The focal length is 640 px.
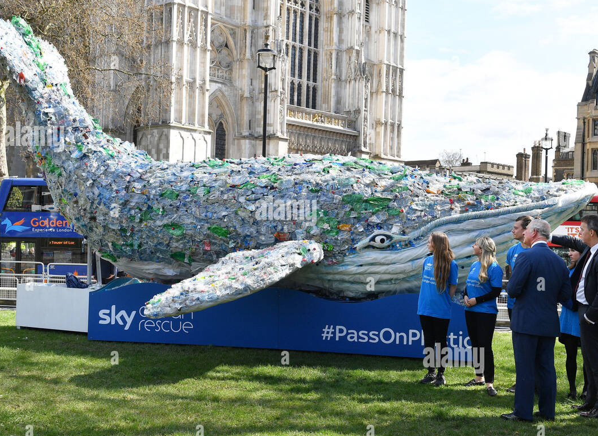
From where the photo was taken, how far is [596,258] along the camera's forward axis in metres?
6.87

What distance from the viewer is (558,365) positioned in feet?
32.0

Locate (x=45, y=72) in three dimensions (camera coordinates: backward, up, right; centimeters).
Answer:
(-1071, 242, -422)

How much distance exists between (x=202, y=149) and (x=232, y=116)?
16.5 feet

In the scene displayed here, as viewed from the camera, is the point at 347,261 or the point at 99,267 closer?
the point at 347,261

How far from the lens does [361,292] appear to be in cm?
958

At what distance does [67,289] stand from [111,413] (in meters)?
5.05

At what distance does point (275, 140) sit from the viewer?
41.2 m

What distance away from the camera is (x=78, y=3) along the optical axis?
2169 cm

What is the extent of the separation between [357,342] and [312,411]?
9.62ft

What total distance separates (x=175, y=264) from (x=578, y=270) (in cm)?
574

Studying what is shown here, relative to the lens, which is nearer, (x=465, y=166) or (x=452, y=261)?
(x=452, y=261)

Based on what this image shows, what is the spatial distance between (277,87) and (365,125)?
9421mm

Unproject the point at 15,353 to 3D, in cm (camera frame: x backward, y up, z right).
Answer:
(-940, -201, -419)

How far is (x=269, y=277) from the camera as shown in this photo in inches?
308

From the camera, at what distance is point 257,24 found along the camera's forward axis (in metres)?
41.7

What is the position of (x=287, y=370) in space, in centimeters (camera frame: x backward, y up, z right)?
(-876, -210, -15)

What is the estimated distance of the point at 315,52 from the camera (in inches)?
1893

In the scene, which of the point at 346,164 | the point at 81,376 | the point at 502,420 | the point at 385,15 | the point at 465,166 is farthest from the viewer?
the point at 465,166

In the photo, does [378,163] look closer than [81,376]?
No

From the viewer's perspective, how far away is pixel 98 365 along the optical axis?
884 centimetres

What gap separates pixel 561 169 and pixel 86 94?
67.7m

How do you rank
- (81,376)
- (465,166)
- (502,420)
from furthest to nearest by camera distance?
(465,166)
(81,376)
(502,420)
